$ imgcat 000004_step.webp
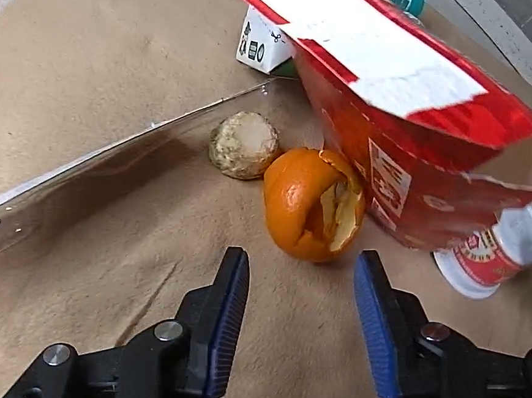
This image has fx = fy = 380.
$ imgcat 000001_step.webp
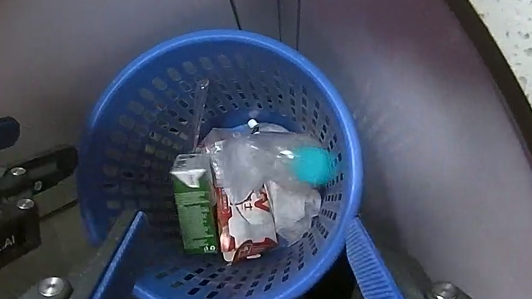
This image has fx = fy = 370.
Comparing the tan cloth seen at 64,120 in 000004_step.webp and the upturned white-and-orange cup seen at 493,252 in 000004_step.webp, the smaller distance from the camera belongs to the tan cloth.
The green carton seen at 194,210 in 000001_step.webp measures 4.6 centimeters across.
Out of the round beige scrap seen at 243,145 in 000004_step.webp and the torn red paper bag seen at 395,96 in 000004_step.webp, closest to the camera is the torn red paper bag.
